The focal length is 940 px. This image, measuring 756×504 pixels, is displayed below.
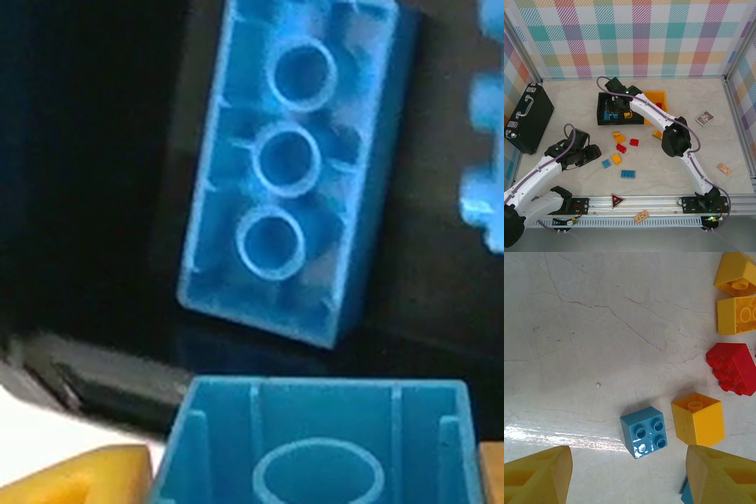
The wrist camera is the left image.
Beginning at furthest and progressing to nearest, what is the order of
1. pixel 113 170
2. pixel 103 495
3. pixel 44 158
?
pixel 113 170, pixel 44 158, pixel 103 495

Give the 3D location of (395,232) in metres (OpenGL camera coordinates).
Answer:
(0.029, 0.004, -0.189)

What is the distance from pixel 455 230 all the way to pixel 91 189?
0.071 m

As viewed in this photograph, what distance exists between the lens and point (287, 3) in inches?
6.87

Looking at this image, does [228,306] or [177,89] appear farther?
[177,89]

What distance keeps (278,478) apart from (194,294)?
3.64 inches

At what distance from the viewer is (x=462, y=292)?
0.186m

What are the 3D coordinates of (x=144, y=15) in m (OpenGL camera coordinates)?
(-0.021, 0.047, -0.185)

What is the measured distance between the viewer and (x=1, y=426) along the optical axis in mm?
236

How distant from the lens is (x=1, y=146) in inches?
6.13

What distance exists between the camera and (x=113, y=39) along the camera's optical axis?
0.177 m

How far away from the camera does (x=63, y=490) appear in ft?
0.277

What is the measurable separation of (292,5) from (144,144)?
4.5 cm

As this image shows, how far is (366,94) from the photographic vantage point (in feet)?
0.577

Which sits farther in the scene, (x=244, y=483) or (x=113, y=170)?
(x=113, y=170)

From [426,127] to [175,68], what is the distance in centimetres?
5.6

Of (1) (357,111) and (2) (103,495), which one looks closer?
(2) (103,495)

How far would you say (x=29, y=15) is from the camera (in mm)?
153

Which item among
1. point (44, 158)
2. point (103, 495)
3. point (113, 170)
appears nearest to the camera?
point (103, 495)

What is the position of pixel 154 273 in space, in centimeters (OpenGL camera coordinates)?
(-2.1, -0.4, -21.1)

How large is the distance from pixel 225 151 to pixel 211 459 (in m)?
0.091

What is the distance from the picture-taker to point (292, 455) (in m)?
0.091

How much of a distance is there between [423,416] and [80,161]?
102 mm
